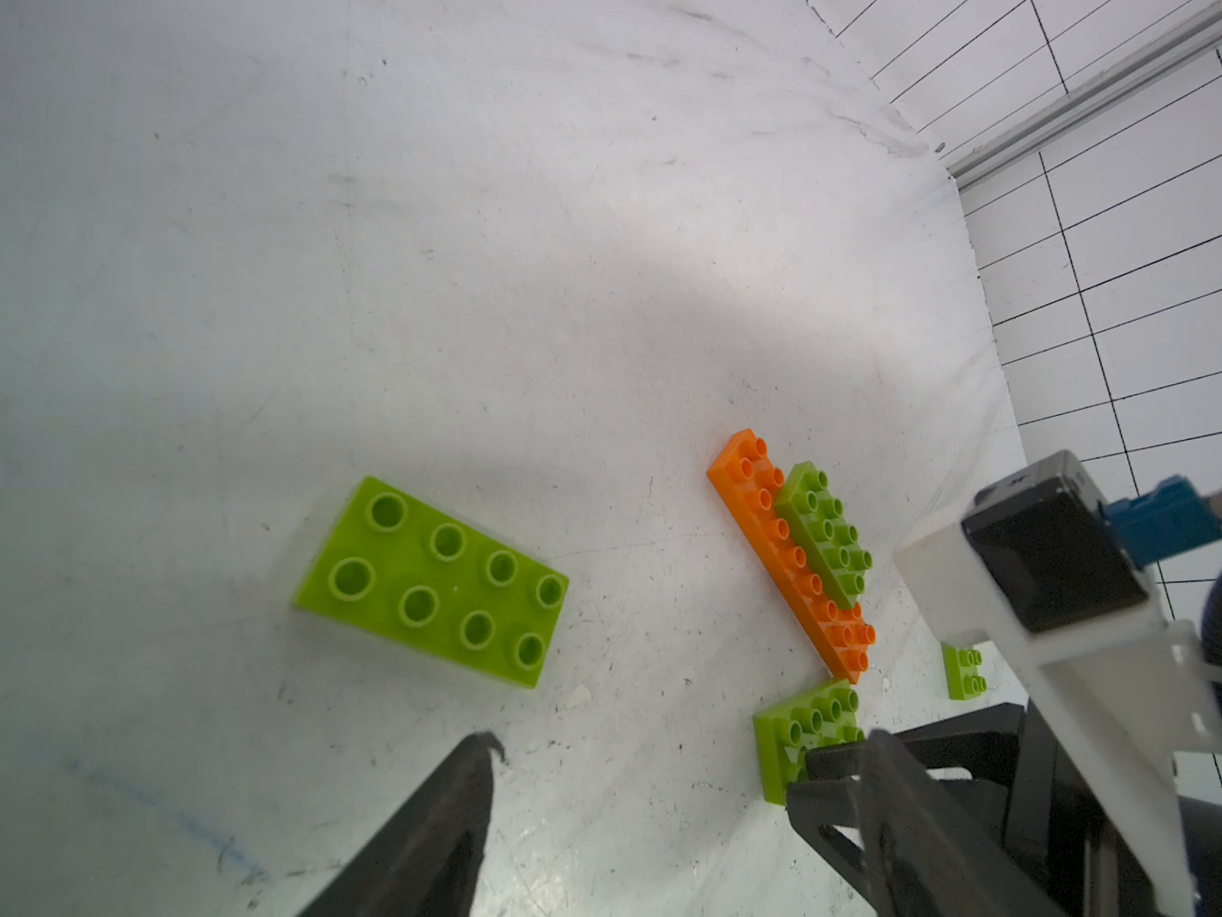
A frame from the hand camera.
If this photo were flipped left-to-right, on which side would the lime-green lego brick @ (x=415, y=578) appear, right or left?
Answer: right
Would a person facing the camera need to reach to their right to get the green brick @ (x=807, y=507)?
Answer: no
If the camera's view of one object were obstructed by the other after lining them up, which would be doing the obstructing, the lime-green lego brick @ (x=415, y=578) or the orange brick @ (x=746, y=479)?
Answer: the lime-green lego brick
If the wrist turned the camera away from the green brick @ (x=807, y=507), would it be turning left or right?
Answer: left
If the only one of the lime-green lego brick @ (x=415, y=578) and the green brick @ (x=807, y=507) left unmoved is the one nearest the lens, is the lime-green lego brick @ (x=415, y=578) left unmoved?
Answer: yes
